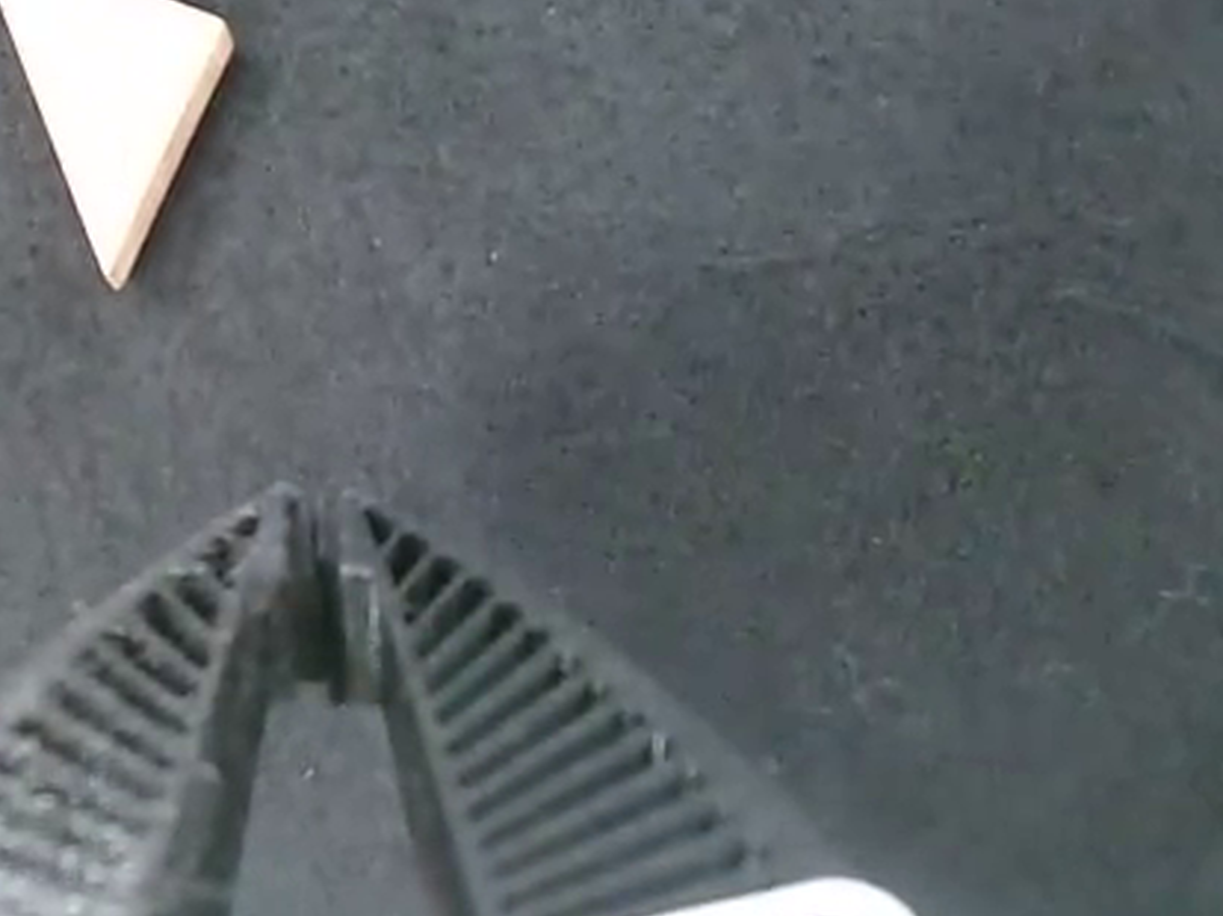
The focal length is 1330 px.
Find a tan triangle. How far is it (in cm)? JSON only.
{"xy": [110, 78], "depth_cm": 16.2}
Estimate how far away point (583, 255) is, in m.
0.166
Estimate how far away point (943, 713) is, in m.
0.157
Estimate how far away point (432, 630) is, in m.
0.110
